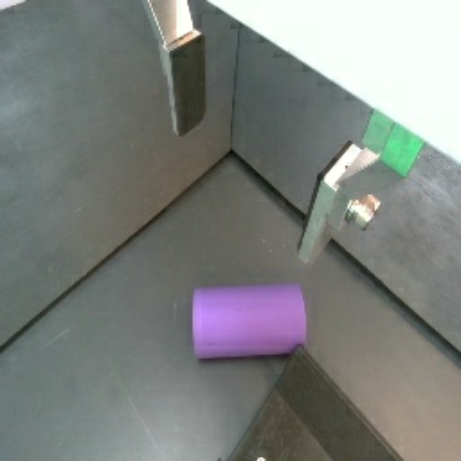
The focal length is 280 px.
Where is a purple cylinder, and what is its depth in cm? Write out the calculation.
Position in the image: (269, 319)
Endpoints: (192, 323), (304, 317)
Size in pixels = sqrt((304 - 192)^2 + (323 - 317)^2) = 112 px
Physical size ≈ 9.8 cm
Depth = focal length * physical size / size in pixels = 280 * 9.8 / 112 = 24.5 cm
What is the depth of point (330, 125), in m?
0.338
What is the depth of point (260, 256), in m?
0.334
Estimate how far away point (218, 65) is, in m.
0.387
